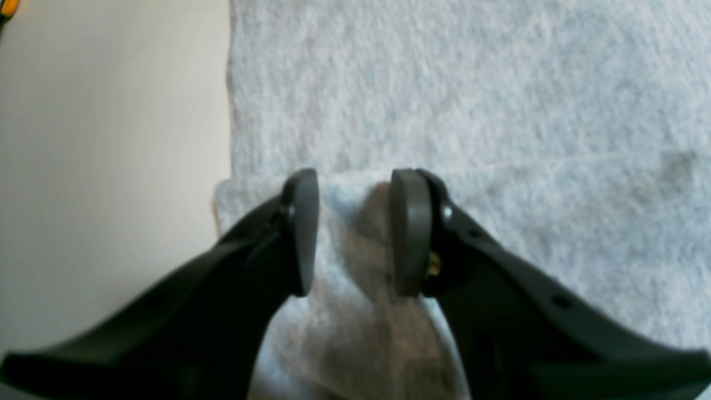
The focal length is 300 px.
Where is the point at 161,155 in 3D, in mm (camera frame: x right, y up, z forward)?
(-122, 29, 183)

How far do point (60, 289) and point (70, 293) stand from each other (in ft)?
0.040

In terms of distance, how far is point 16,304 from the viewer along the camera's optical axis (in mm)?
226

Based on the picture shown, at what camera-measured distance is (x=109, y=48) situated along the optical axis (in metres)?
0.211

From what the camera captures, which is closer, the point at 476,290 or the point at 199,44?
the point at 476,290

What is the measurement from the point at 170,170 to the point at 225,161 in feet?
0.137

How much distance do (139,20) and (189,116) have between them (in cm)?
9.1

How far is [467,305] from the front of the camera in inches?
3.22

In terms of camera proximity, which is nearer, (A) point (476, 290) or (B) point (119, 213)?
(A) point (476, 290)

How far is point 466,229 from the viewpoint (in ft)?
0.282

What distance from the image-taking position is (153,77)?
19.2 cm

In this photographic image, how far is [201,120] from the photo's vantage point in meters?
0.174

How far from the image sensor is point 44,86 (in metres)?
0.235

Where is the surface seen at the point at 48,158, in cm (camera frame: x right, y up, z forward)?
(-23.9, 3.5, 22.7)

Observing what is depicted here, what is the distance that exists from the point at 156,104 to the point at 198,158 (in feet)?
0.174

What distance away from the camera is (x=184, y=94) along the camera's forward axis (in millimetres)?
180

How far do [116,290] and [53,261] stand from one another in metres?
0.078

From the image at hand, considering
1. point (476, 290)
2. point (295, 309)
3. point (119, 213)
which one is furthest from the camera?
point (119, 213)

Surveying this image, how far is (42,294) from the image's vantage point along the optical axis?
21.7 cm

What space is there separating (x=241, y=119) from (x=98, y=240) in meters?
0.138

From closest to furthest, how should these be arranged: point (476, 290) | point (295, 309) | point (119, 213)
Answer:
point (476, 290)
point (295, 309)
point (119, 213)

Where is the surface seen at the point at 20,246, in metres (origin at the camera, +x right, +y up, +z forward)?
(-0.270, -0.035, 0.234)

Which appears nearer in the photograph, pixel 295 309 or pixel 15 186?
pixel 295 309
